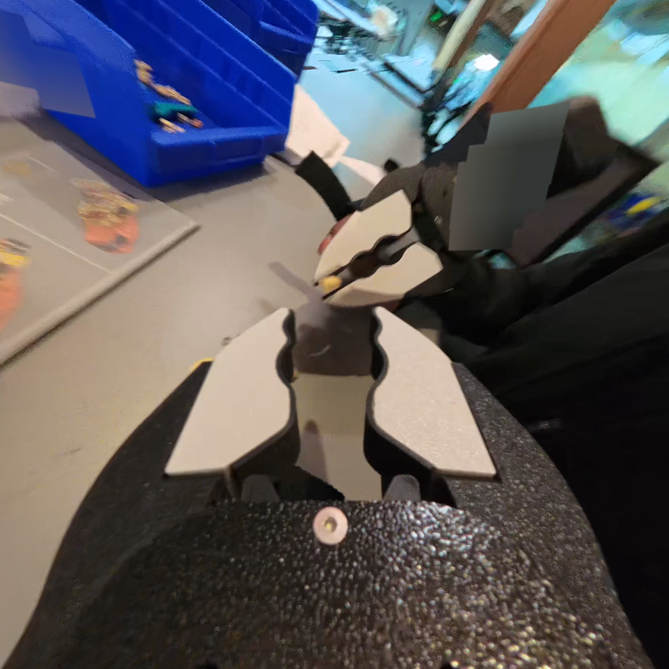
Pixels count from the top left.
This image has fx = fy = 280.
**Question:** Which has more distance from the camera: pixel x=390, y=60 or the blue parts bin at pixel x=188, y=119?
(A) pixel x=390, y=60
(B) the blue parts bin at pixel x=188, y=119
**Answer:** (A) pixel x=390, y=60

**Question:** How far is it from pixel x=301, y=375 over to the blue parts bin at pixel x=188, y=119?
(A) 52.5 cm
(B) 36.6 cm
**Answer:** (B) 36.6 cm

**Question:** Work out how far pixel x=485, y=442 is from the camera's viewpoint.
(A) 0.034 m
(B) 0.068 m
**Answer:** (B) 0.068 m

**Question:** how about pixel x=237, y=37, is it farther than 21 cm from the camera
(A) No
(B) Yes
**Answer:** (B) Yes

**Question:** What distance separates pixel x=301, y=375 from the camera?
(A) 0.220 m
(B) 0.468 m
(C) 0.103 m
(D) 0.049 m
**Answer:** (A) 0.220 m

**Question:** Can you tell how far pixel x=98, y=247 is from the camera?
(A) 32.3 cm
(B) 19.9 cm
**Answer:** (B) 19.9 cm

